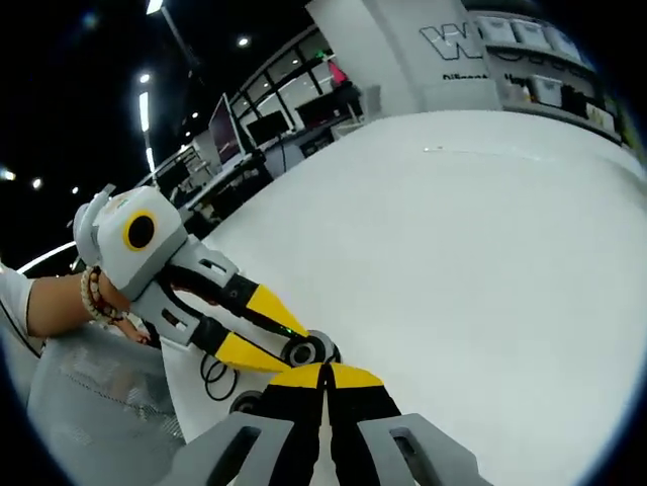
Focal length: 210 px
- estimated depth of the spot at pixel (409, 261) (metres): 0.177
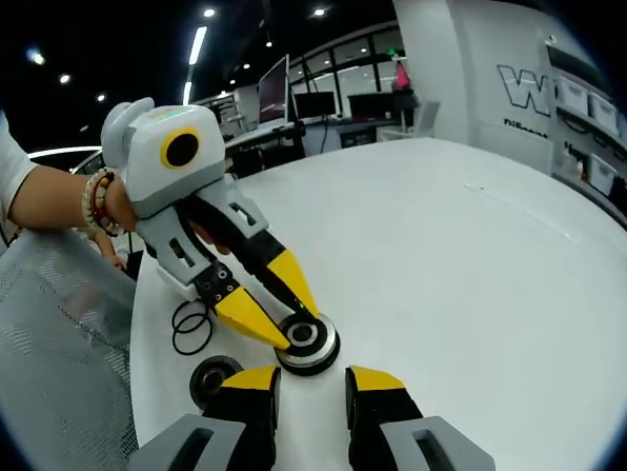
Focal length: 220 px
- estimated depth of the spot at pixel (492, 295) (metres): 0.145
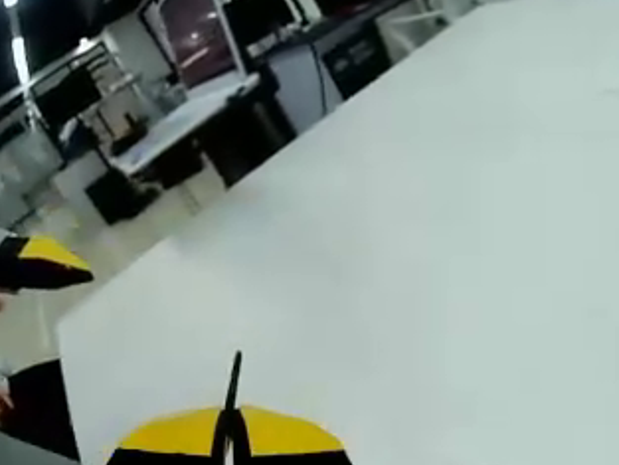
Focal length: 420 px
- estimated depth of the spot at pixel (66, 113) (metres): 3.082
